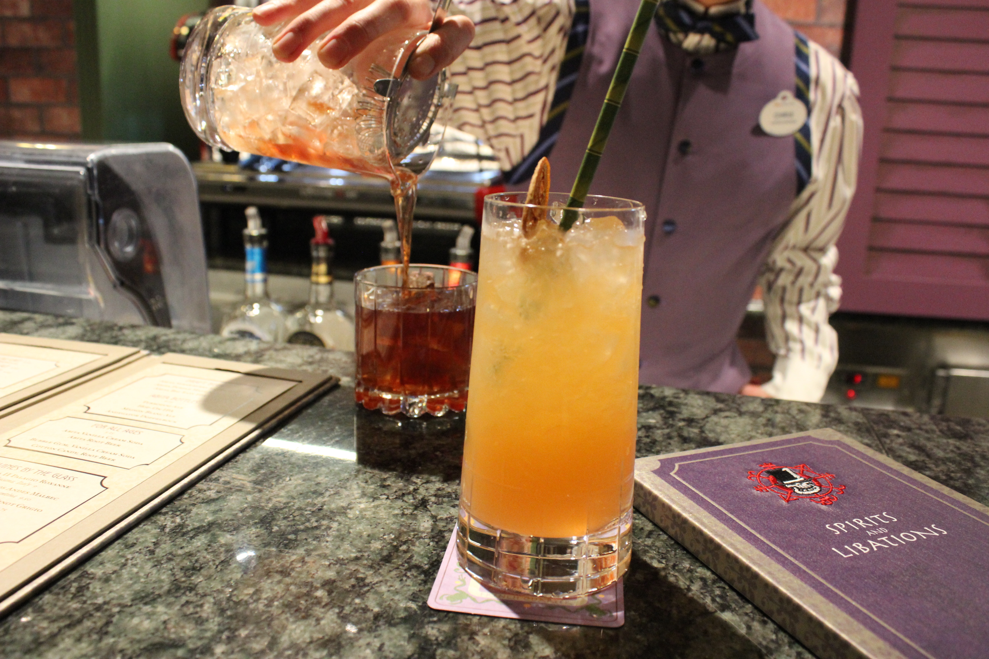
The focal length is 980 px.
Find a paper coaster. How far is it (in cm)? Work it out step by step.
Position in the image: (520, 606)
Edges: (433, 586), (623, 616)
Apparent size = √((623 - 433)² + (616 - 586)²) = 192 px
Actual size ≈ 8.6 cm
Depth = focal length · actual size / apparent size = 980 · 8.6 / 192 = 43.9 cm
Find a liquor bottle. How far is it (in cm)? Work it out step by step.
Position in the image: (255, 290)
Edges: (254, 206), (257, 339)
Apparent size = √((257 - 254)² + (339 - 206)²) = 133 px
Actual size ≈ 12.8 cm
Depth = focal length · actual size / apparent size = 980 · 12.8 / 133 = 94.3 cm
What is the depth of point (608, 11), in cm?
103.1
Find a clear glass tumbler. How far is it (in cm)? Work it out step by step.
Position in the image: (552, 400)
Edges: (540, 593), (564, 196)
Apparent size = √((564 - 540)² + (593 - 196)²) = 398 px
Actual size ≈ 18.0 cm
Depth = focal length · actual size / apparent size = 980 · 18.0 / 398 = 44.3 cm
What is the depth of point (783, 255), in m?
1.122
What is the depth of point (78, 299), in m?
0.921
